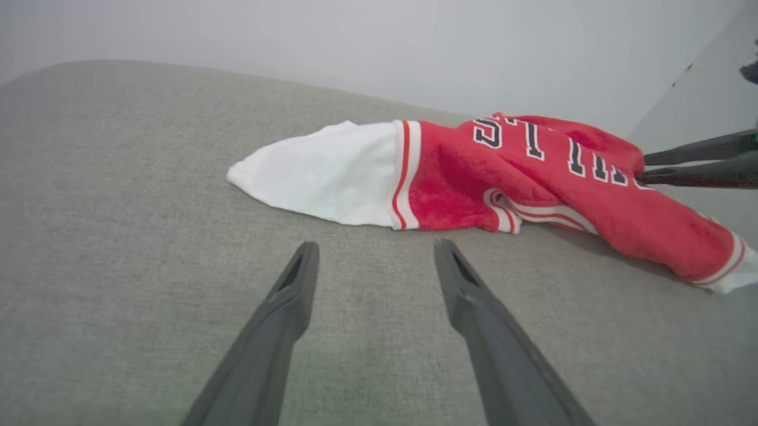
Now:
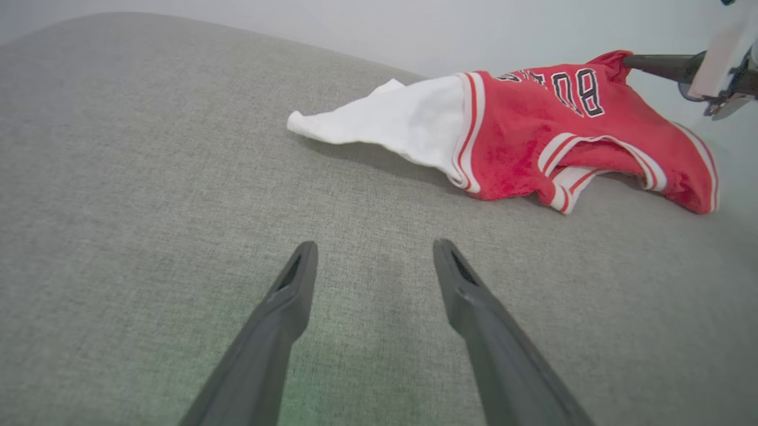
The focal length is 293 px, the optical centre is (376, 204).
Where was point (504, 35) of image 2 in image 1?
[459, 51]
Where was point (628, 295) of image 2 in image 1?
[583, 302]
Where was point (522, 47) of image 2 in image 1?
[478, 60]
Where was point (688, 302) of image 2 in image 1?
[639, 301]
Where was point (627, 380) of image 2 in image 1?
[585, 383]
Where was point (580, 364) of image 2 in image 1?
hidden
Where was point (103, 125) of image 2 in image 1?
[74, 194]
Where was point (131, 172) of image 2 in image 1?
[107, 242]
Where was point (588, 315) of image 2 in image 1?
[547, 327]
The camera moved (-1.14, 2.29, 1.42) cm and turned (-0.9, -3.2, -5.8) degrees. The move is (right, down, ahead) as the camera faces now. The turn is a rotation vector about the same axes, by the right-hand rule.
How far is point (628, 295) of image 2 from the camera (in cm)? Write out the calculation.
Same point in image 1: (583, 302)
Lens distortion: too large to triangulate
Estimated depth ≈ 18.0 cm
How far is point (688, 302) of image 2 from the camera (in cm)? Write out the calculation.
Same point in image 1: (639, 301)
Lens distortion: too large to triangulate
Estimated depth ≈ 18.9 cm
